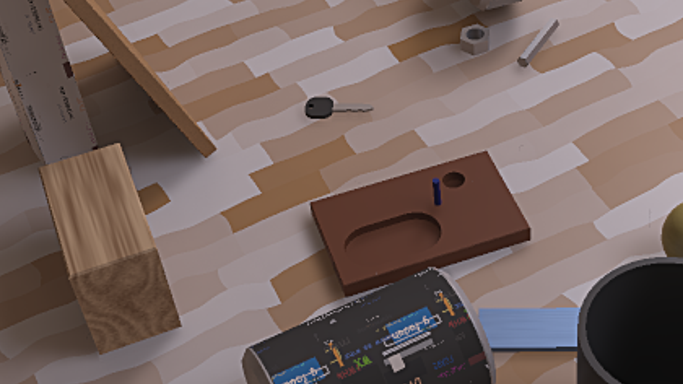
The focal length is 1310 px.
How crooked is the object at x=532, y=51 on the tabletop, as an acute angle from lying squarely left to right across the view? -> 57°
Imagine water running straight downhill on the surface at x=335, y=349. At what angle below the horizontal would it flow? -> 7°
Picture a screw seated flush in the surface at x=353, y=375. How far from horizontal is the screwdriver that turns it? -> 59°
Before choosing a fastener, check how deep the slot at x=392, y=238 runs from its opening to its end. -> 0.6 cm
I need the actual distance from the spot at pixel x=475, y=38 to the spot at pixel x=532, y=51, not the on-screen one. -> 4.5 cm
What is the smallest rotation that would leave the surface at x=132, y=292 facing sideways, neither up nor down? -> 0°
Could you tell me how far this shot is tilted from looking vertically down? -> 45°
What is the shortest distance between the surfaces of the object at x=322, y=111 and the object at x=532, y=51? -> 10.3 cm
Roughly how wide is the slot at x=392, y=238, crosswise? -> 3.2 cm
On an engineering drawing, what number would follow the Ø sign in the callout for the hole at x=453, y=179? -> 1.4 cm
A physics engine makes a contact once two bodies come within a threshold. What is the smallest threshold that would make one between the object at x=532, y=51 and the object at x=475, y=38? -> 2.4 cm
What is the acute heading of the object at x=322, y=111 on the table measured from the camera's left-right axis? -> 8°
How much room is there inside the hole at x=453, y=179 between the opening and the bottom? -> 0.7 cm
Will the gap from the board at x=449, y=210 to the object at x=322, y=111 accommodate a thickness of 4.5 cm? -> yes
